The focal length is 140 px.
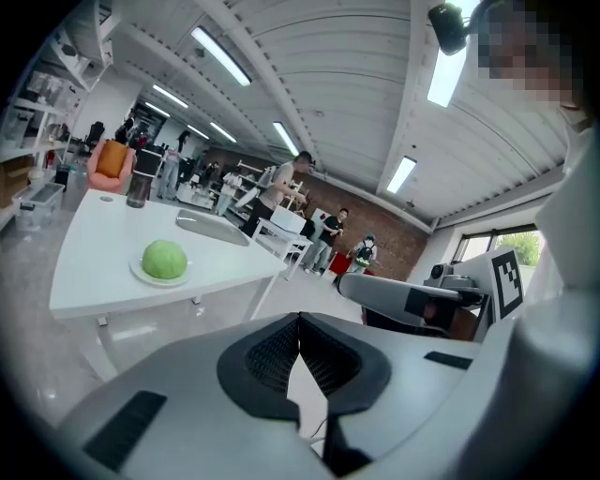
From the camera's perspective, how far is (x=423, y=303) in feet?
0.28

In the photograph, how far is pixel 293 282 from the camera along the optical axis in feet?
8.04

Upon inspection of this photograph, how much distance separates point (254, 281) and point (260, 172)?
428.7 cm

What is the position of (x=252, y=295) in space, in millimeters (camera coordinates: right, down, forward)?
(-539, 631, 1526)

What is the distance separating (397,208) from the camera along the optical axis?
10.682ft

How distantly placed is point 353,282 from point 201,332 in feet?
3.91

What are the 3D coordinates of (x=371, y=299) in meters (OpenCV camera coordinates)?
(0.061, 0.049, 0.107)

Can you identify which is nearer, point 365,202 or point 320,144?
point 320,144

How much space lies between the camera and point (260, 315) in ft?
4.25

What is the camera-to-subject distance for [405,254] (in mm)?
3454

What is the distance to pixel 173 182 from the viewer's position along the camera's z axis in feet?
8.33

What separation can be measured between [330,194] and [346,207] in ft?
2.13

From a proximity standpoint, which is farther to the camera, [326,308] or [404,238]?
[404,238]

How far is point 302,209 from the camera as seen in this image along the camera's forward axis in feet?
14.33

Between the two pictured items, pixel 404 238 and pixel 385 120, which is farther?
pixel 404 238

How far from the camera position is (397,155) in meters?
1.98

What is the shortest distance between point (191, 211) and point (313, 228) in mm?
3279

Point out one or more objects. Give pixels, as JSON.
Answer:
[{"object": "vegetable", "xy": [165, 260]}]
